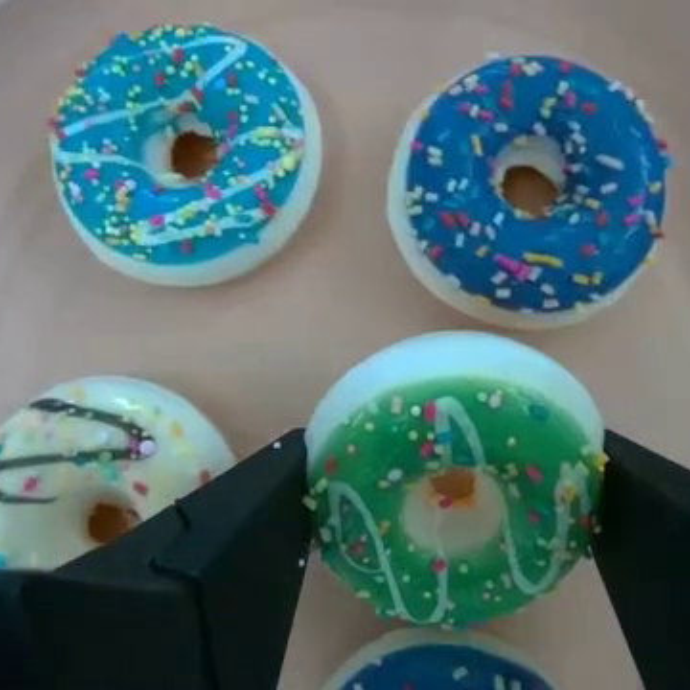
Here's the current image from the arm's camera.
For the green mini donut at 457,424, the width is 1.6 inches.
